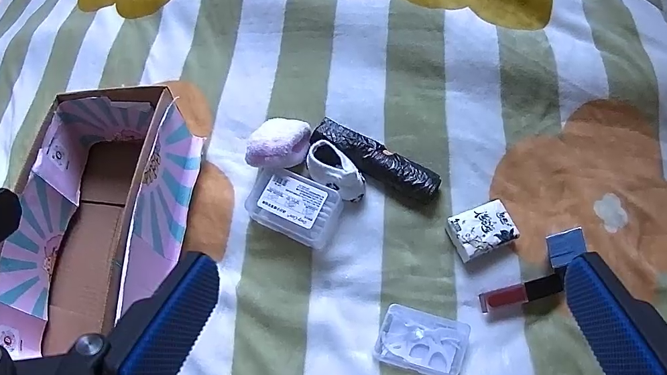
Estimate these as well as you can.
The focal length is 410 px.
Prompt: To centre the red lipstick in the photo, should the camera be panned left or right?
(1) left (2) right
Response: (2)

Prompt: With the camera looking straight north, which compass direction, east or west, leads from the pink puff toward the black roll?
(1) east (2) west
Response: (1)

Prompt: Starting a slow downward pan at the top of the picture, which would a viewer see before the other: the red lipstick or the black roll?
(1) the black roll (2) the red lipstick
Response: (1)

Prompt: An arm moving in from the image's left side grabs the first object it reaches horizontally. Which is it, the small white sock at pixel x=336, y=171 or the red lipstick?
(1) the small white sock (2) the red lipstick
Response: (1)

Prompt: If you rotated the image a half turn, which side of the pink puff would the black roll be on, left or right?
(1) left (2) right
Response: (1)

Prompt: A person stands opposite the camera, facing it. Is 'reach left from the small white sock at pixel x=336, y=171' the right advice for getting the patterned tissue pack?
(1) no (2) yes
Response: (2)

